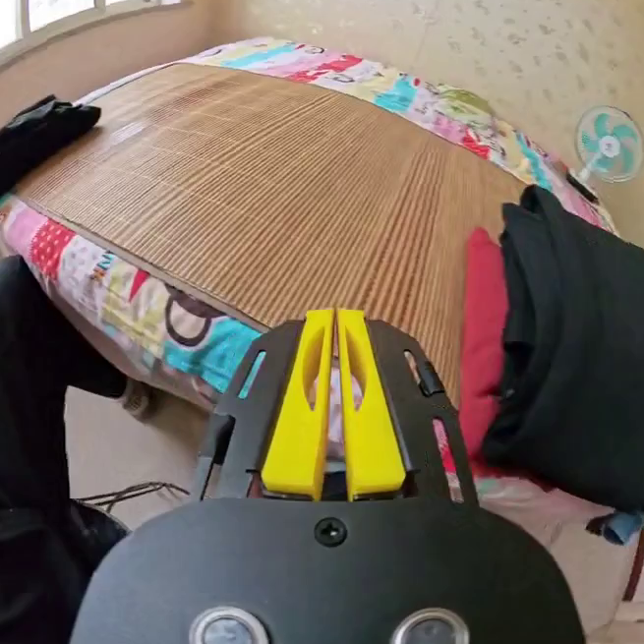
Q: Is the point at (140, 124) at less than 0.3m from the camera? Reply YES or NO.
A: NO
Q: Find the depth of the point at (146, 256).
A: The point at (146, 256) lies at roughly 0.299m from the camera.
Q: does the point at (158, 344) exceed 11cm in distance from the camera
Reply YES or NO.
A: YES
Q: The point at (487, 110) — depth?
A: From where the picture was taken, the point at (487, 110) is about 0.859m away.
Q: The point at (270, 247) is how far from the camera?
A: The camera is separated from the point at (270, 247) by 0.339m.
